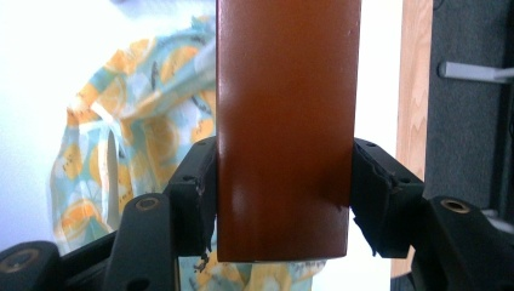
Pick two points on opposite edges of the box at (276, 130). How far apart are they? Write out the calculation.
Real size ≈ 4.6 cm
Opposite edges: (217, 130), (353, 130)
Size in the image = 353 − 217 = 136 px
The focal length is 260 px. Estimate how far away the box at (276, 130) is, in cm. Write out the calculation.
Distance from the camera = focal length × real size / size in the image = 260 × 4.6 / 136 = 8.8 cm
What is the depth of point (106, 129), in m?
0.231
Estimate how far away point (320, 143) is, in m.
0.089
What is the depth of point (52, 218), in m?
0.234
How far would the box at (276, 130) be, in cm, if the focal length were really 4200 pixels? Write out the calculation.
Distance from the camera = focal length × real size / size in the image = 4200 × 4.6 / 136 = 142.1 cm
